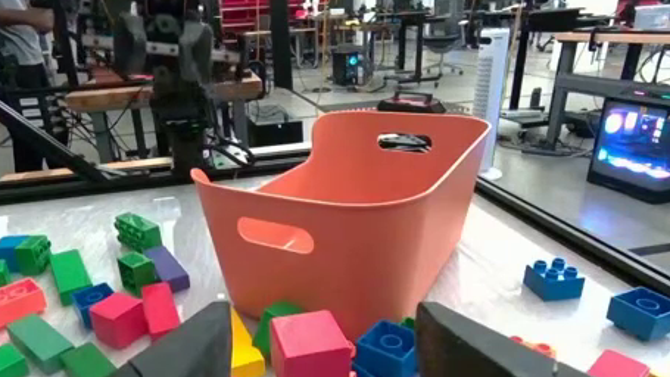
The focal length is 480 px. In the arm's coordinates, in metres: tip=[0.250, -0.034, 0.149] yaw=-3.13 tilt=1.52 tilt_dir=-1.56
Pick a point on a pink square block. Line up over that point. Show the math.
Pink square block: at (311, 345)
Spot straight below the gripper: below the picture
Offset right in the picture ≈ 0.004 m
Offset up in the picture ≈ 0.083 m
Picture right, in the arm's axes = (cos(yaw), sin(yaw)) = (cos(-3.13), sin(-3.13)) = (-1.000, -0.012)
Picture up, in the arm's axes = (-sin(yaw), cos(yaw)) = (0.012, -1.000)
Move = offset right × picture right + offset up × picture up = 0.004 × (-1.000, -0.012) + 0.083 × (0.012, -1.000) = (-0.003, -0.083) m
Goal = tip + move = (0.250, -0.034) + (-0.003, -0.083) = (0.247, -0.117) m
Length of the move = √((-0.003)² + (-0.083)²) = 0.083 m
Already lined up (within 0.02 m)? 0.083 ≥ 0.02, so no
